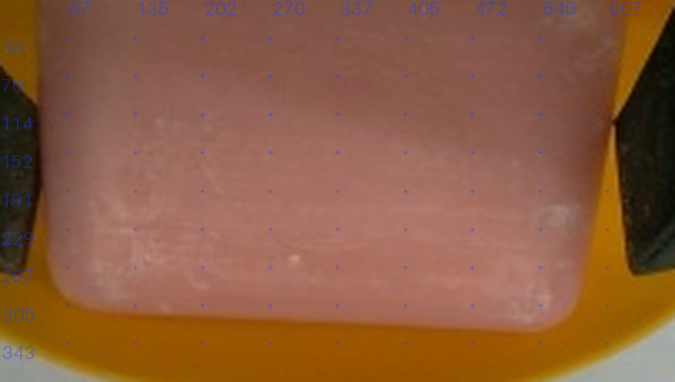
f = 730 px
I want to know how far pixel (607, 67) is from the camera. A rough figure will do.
0.08 meters
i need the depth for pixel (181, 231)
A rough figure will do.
0.10 meters
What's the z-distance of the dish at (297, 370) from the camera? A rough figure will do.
0.10 meters
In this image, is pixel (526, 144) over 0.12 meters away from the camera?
No
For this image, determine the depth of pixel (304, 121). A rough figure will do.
0.09 meters
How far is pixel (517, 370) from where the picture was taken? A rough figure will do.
0.10 meters
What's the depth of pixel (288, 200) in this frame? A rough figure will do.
0.09 meters
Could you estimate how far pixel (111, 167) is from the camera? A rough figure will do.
0.09 meters
